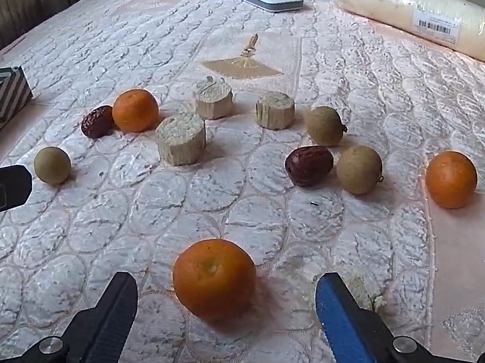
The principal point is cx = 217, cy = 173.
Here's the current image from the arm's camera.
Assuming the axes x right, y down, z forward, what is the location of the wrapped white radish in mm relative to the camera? [257, -207, 298]
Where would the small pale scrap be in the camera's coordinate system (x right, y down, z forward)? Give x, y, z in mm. [63, 43, 118]
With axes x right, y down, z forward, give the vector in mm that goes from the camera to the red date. [-87, -53, 221]
